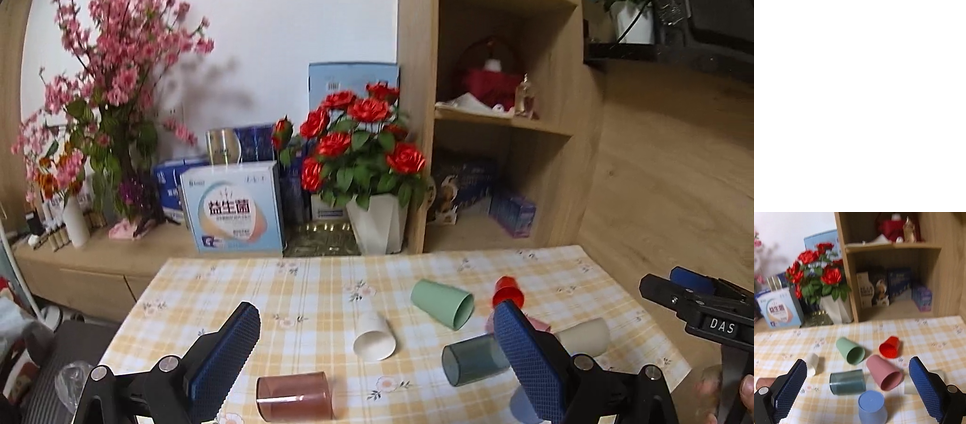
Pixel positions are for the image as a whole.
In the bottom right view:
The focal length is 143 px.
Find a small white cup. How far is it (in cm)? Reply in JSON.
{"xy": [813, 363], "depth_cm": 44.3}
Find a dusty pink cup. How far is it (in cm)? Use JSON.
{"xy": [884, 375], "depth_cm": 34.4}
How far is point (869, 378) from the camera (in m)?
0.418
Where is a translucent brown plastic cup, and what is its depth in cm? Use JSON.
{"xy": [765, 383], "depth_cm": 36.1}
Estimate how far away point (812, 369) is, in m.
0.442
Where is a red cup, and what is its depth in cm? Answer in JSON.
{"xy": [890, 347], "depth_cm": 49.6}
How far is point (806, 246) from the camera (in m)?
0.766
